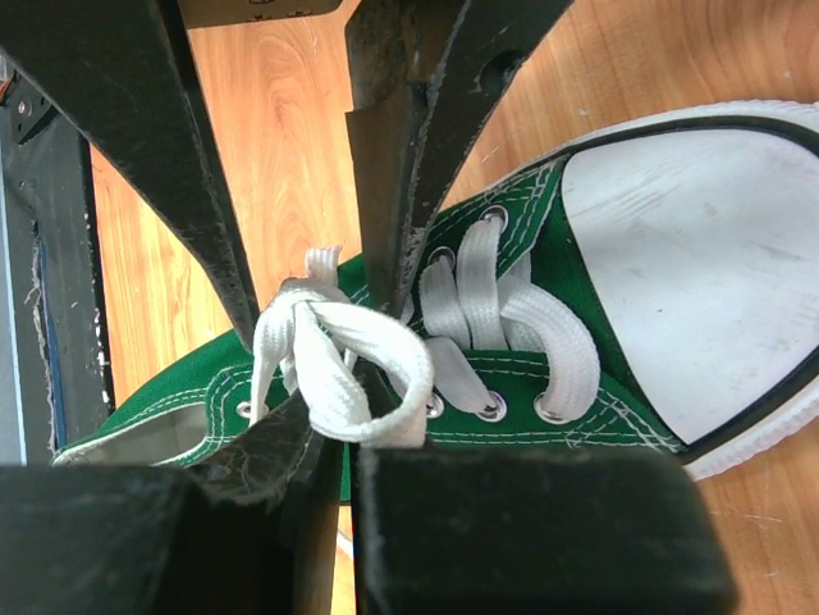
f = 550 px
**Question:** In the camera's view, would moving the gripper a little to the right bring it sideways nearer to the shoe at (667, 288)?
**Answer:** yes

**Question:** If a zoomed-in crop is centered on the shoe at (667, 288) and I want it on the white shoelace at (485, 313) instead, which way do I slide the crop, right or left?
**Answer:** left

